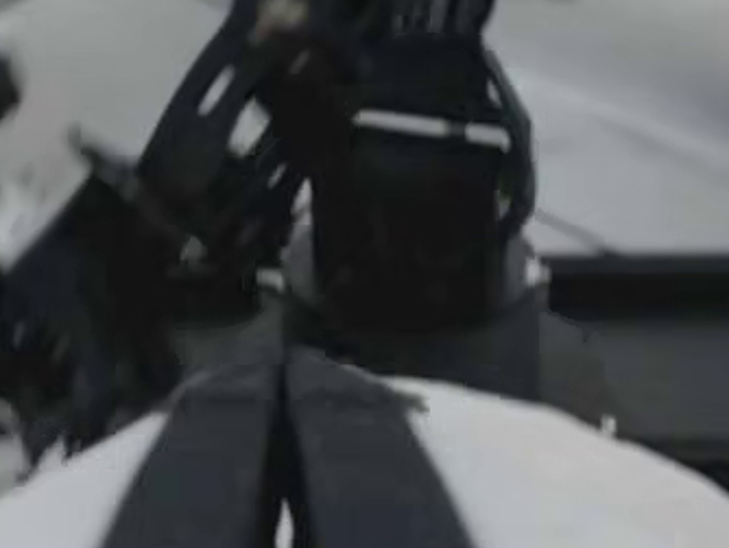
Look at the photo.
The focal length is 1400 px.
Operator: the depth at the surface at (90, 94) (cm)?
Robot: About 69.1 centimeters
Operator: 170 centimeters: is the surface at (572, 210) farther than that from the camera?
Robot: Nope
Operator: Estimate the distance from the camera to the surface at (601, 308). Give it in cm.
Robot: About 68.4 centimeters
Operator: How far back from the lens is the surface at (620, 359) (cm)?
Robot: About 64.3 centimeters
Operator: Range to the surface at (719, 191) (cm)?
Robot: About 74.0 centimeters
